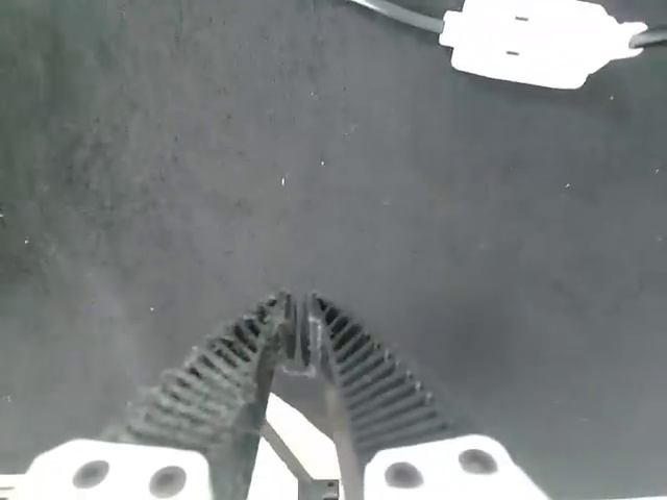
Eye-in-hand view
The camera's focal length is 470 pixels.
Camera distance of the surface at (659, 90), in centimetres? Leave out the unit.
19.9
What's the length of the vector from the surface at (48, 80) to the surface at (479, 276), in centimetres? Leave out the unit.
20.4
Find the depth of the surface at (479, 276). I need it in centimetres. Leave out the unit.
22.5
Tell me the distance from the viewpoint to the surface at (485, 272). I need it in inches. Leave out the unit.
8.8
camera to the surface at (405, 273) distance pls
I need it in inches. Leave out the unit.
8.8
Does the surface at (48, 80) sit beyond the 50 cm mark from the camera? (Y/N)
N
